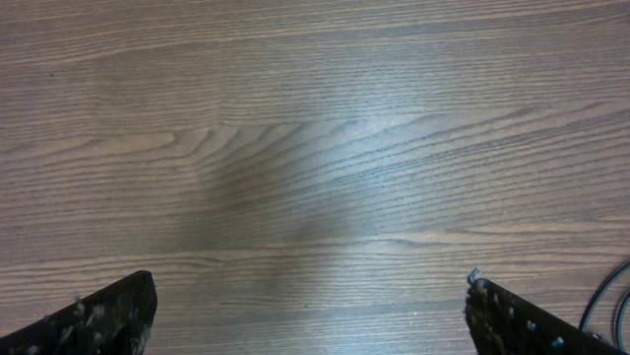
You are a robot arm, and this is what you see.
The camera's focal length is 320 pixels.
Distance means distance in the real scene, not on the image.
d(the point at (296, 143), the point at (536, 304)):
0.301 m
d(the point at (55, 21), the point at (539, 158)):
0.518 m
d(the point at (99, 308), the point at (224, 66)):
0.296 m
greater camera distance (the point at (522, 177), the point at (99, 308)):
the point at (522, 177)
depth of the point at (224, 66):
0.326 m
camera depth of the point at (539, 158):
0.328 m
